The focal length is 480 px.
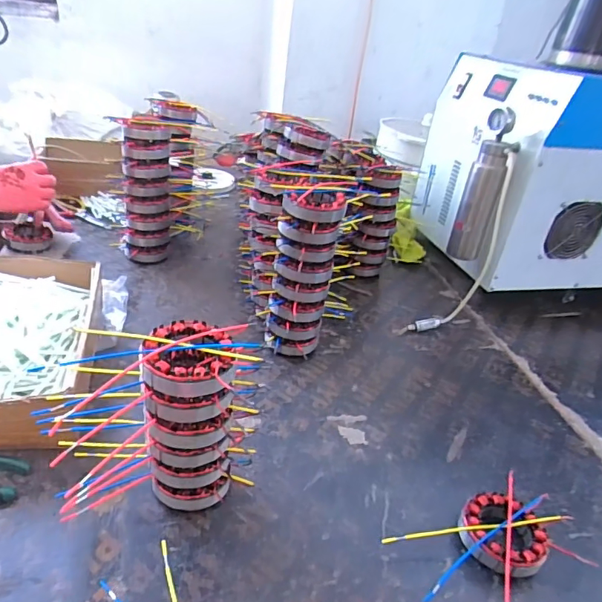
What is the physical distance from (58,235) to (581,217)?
100.3 centimetres

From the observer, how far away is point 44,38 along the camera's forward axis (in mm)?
1676

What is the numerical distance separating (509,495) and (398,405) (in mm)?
202

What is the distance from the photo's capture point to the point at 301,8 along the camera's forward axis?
141.9cm

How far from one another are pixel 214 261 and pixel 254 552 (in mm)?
650

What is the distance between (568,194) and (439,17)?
96.1 cm

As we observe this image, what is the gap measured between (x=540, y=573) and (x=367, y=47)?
4.987 feet

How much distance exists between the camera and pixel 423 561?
488 millimetres

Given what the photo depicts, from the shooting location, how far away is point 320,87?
152.6cm

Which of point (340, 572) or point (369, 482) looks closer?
point (340, 572)

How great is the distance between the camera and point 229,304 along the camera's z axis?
0.87 metres

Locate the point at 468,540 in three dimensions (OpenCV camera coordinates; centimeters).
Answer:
(17.6, 25.3, 49.8)

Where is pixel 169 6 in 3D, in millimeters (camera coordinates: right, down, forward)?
(-466, -1033, 1733)

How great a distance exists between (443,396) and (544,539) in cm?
25.5

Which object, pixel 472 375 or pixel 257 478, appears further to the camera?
pixel 472 375

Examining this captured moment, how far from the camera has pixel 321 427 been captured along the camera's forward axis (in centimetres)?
63.7

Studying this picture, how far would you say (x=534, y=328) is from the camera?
3.066 feet

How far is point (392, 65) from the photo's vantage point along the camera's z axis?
1597 mm

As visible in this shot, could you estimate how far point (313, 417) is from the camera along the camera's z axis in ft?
2.14

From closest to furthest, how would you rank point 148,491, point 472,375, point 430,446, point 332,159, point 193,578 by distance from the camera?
point 193,578, point 148,491, point 430,446, point 472,375, point 332,159

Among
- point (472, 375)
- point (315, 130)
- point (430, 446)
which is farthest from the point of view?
point (315, 130)

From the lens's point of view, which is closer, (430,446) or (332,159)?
(430,446)

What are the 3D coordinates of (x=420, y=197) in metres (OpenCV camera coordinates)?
(0.280, -0.242, 1.158)
